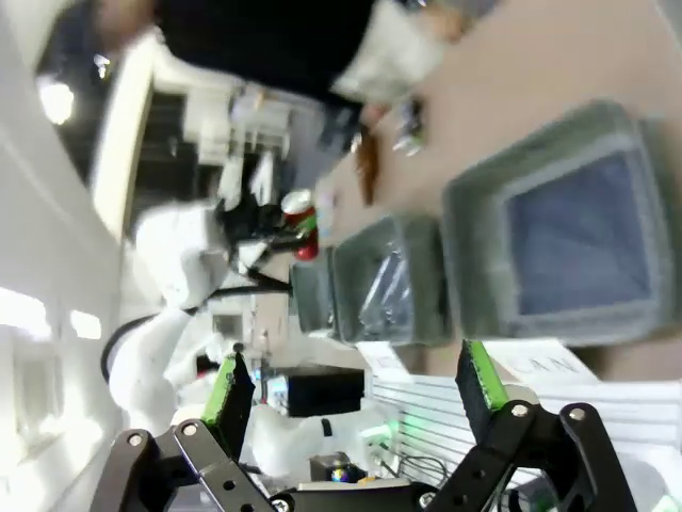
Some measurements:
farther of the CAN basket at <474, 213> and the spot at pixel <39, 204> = The spot at pixel <39, 204>
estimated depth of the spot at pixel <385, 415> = 1.066 metres
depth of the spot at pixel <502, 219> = 0.520 metres
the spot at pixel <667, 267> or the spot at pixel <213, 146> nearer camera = The spot at pixel <667, 267>
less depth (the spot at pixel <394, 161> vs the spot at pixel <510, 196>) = The spot at pixel <510, 196>
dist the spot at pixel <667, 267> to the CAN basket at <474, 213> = 0.301 metres
